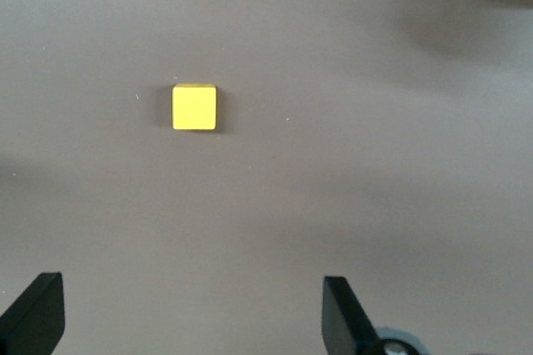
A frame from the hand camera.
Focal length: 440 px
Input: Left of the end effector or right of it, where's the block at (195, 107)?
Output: Left.
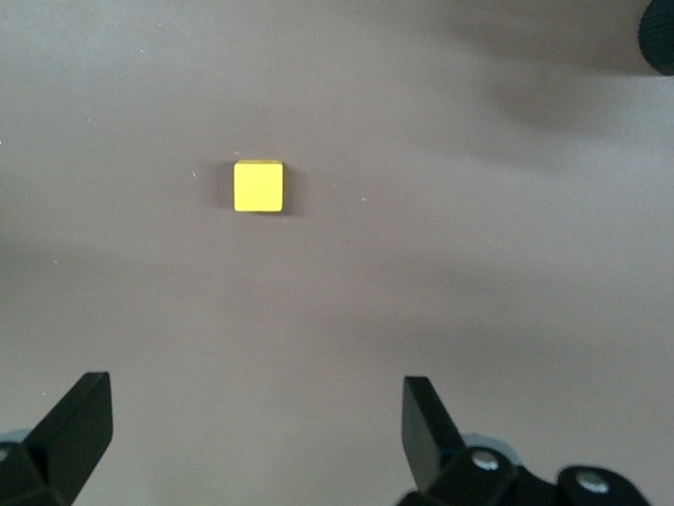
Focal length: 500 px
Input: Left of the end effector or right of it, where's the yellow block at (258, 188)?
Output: Left.
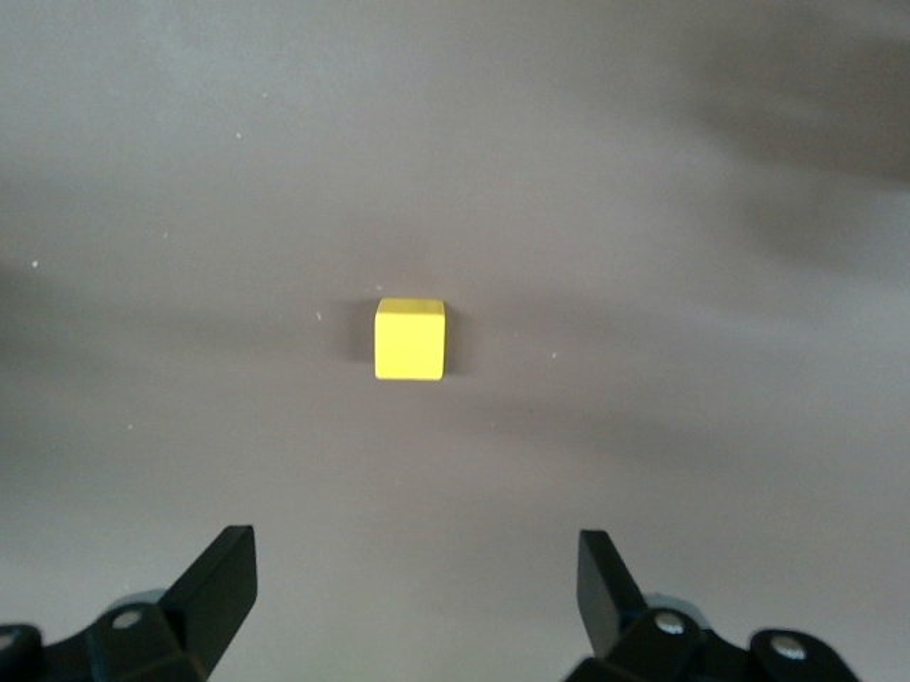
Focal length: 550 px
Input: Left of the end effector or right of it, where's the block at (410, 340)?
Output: Left.
